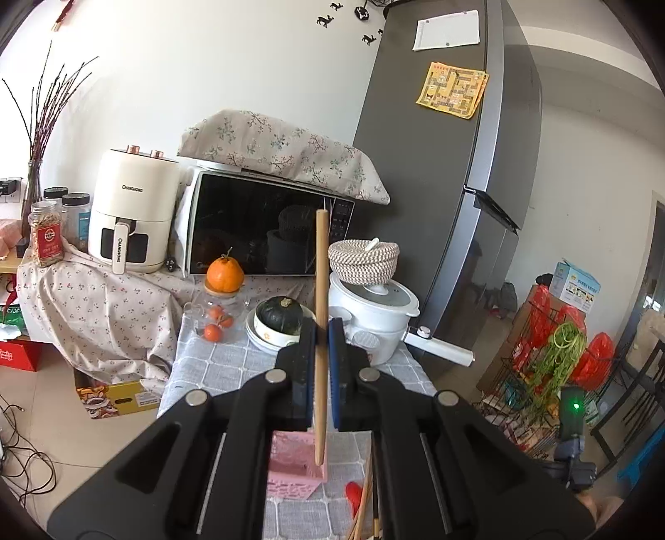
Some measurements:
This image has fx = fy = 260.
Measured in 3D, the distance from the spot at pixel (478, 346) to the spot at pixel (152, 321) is 183.2cm.
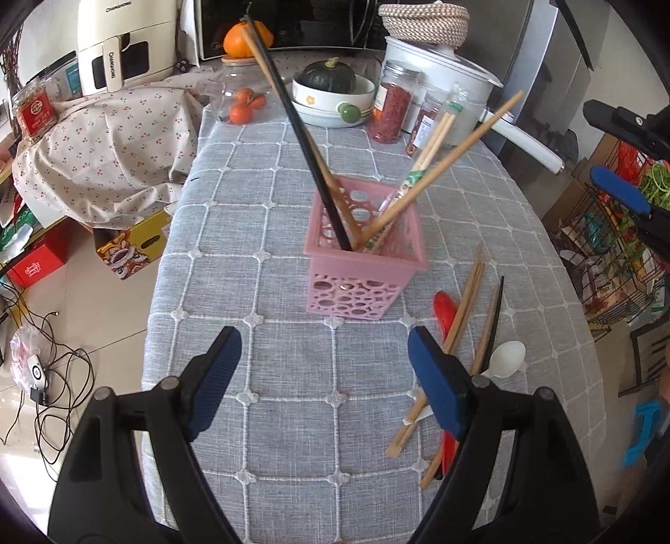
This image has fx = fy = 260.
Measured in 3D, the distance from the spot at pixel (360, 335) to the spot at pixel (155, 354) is 18.9cm.
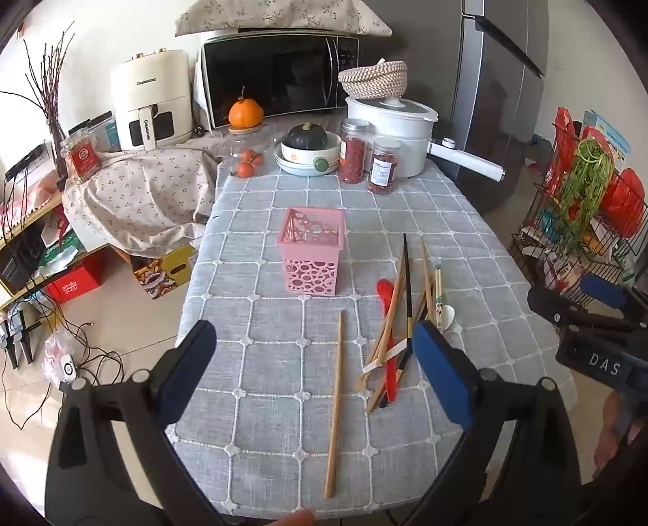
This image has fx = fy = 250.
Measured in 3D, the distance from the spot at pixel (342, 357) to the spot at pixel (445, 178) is 55.8cm.
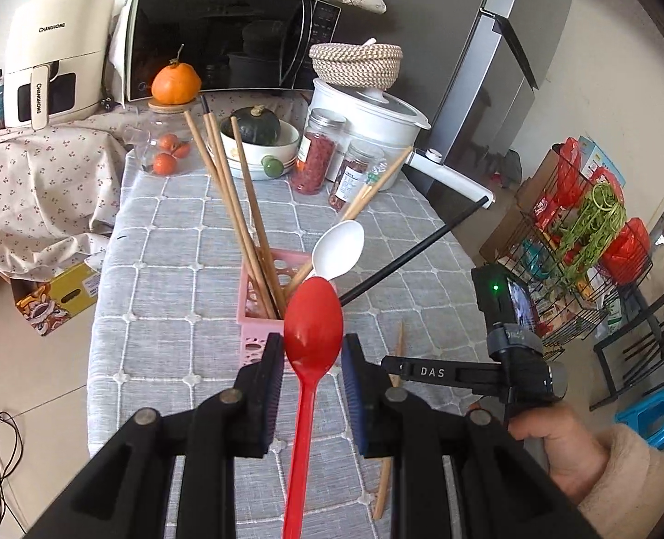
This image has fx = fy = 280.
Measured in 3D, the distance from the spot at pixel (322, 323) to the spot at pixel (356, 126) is 40.4cm.
